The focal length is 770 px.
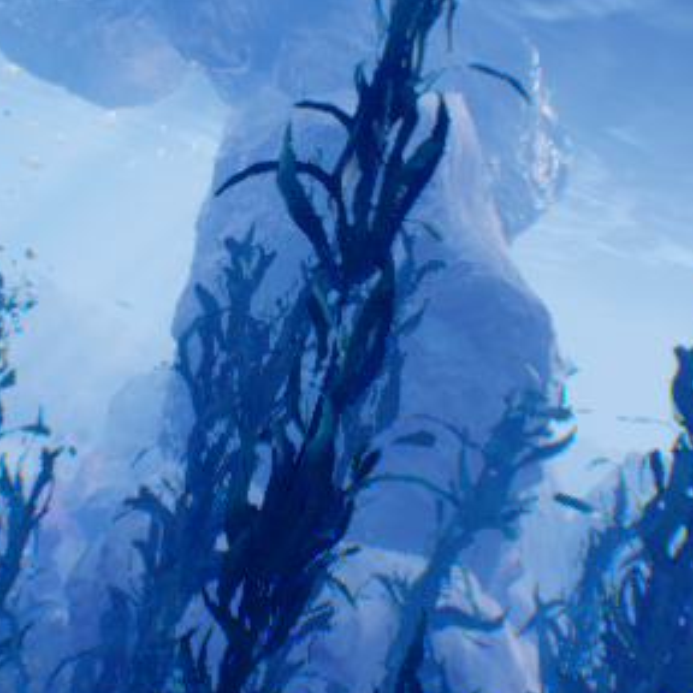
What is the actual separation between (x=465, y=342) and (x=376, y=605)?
3.72 metres

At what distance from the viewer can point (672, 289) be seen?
39.6 meters

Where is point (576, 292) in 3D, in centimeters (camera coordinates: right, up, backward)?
(1472, 400, -5207)

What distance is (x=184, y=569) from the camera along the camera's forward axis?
20.5 ft

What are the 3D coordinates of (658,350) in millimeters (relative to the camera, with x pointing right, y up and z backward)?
(27542, 464, -73357)

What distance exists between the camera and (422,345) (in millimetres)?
11499

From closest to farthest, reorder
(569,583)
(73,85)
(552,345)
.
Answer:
(552,345)
(569,583)
(73,85)

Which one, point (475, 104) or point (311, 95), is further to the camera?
point (475, 104)

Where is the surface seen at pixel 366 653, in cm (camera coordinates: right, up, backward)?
(17, -361, -1020)

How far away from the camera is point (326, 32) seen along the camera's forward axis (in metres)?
14.0

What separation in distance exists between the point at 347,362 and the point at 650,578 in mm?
3661

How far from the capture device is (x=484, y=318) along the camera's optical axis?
446 inches

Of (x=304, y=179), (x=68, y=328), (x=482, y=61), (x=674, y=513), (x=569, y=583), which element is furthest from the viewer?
(x=68, y=328)

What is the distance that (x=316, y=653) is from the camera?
10004 mm

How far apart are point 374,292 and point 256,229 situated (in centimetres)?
978

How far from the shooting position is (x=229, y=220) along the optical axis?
1431 centimetres

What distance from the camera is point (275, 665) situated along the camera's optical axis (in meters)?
6.29

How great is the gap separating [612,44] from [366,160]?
12.5 metres

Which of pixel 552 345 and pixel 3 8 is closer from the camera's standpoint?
pixel 552 345

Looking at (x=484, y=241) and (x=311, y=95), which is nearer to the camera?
(x=484, y=241)

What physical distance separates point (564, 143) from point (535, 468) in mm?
8954

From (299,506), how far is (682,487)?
296 cm

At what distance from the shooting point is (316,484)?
3.89 m
